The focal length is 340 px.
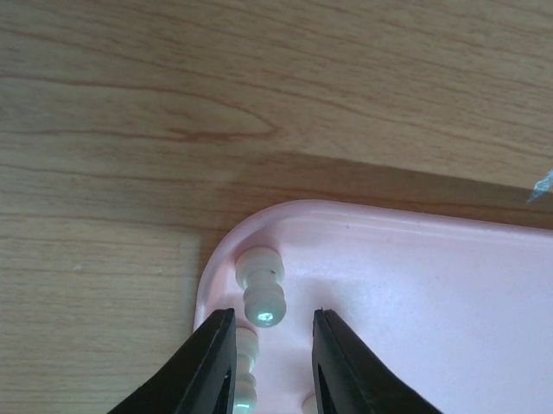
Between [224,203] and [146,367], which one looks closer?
[224,203]

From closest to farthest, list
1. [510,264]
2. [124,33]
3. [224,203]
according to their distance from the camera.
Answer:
[124,33] → [224,203] → [510,264]

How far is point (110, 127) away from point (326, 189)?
6.7cm

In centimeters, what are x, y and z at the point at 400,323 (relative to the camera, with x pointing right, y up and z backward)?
(5.0, -4.5, -13.3)

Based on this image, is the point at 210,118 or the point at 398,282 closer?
the point at 210,118

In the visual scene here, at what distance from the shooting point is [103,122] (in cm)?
9.4

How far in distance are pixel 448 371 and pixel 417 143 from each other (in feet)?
0.345

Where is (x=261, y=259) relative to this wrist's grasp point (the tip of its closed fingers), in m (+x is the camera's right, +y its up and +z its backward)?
(-0.004, 0.019, -0.011)

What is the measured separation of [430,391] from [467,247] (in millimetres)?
74

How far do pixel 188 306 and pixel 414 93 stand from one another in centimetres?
10.3

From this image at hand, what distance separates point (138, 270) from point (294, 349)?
66 mm

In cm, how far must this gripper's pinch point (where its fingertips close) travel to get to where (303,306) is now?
3.0

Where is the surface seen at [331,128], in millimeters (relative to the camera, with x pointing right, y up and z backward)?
(18, 24, -103)

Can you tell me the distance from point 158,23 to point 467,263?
0.129m

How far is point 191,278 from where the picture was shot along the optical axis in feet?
0.382

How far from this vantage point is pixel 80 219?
104 mm

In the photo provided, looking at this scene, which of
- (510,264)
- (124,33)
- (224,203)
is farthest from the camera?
(510,264)

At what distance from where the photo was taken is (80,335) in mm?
120

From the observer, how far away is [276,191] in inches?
4.26

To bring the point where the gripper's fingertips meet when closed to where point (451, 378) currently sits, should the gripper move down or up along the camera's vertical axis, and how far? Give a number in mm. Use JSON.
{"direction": "down", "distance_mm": 41}

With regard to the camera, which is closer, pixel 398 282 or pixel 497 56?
pixel 497 56

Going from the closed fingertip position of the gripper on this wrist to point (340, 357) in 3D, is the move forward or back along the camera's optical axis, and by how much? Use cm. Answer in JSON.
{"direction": "back", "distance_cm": 2.9}

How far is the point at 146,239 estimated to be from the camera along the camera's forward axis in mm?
109

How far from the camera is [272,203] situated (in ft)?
0.360

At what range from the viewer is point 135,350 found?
0.412 ft

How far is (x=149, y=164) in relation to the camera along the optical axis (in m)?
0.100

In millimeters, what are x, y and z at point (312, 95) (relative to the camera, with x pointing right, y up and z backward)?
(11, 33, -98)
